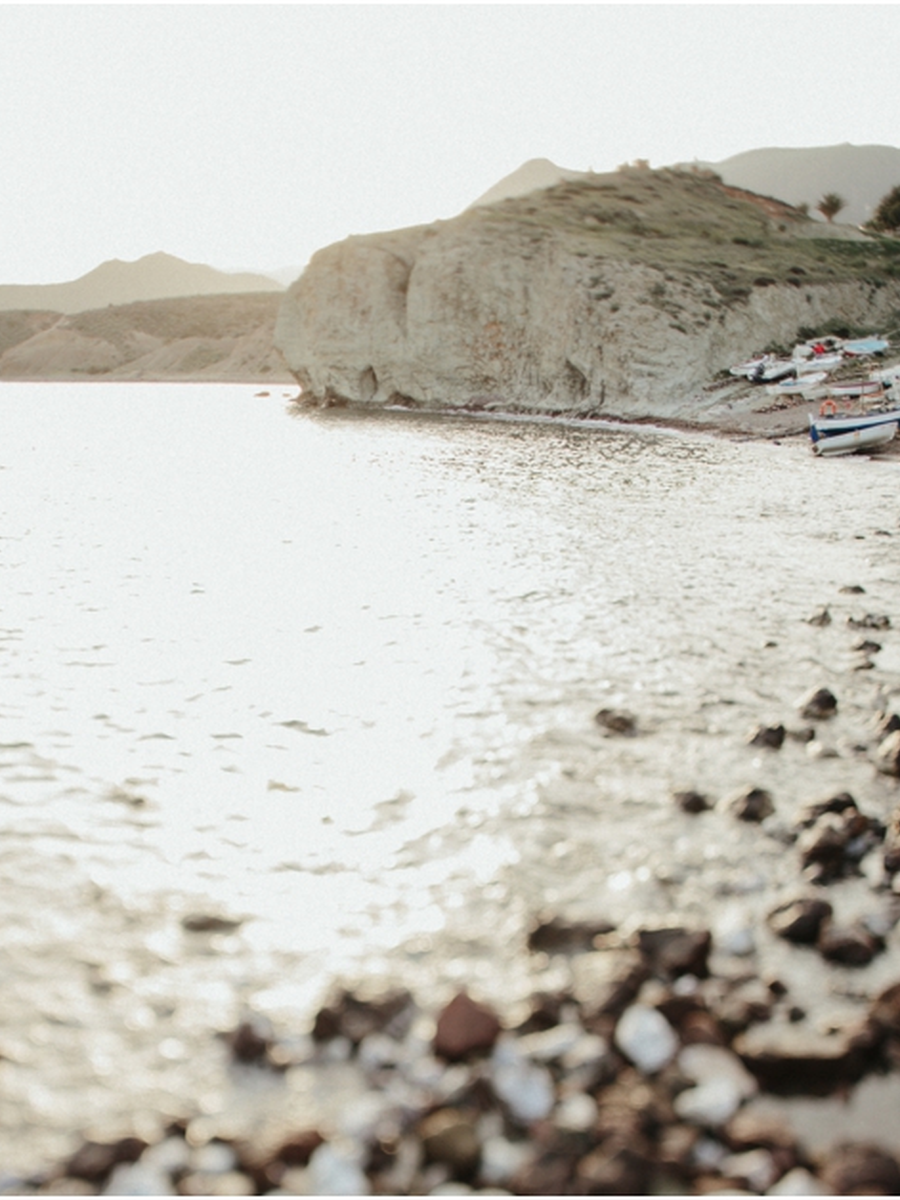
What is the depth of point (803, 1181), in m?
3.604
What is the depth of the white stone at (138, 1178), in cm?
379.3
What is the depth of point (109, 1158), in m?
3.857
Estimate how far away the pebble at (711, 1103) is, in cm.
401.2
